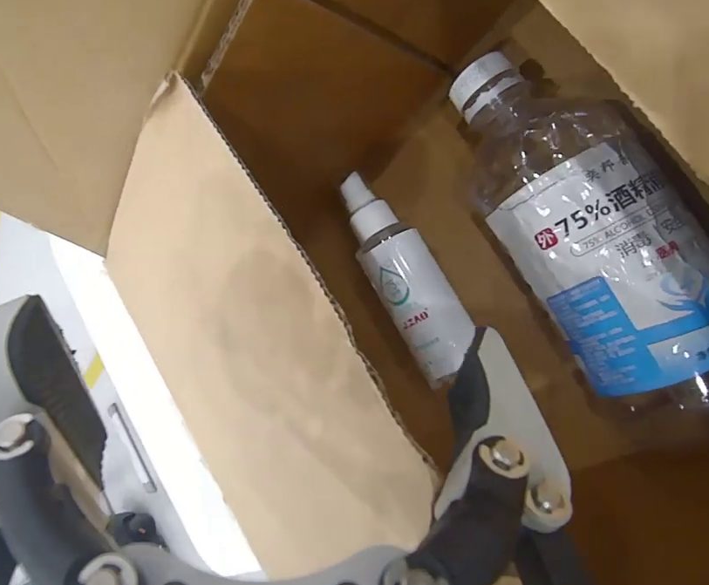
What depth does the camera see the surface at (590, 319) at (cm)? 17.0
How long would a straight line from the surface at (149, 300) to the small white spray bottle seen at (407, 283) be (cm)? 14.0
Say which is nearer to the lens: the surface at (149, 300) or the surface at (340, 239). surface at (149, 300)
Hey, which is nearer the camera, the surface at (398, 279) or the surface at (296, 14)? surface at (296, 14)
